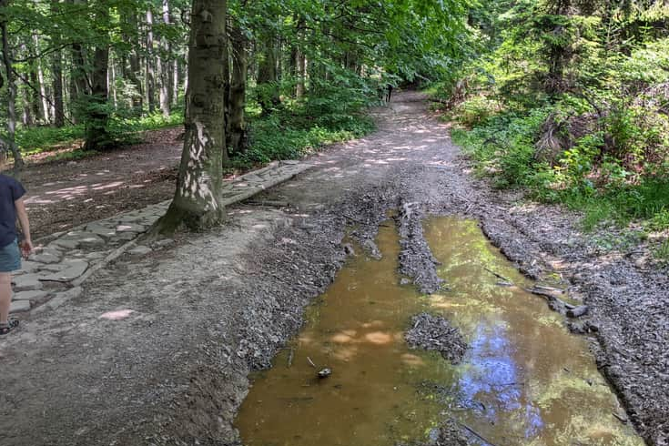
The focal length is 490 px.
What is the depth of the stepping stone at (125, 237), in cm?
686.3
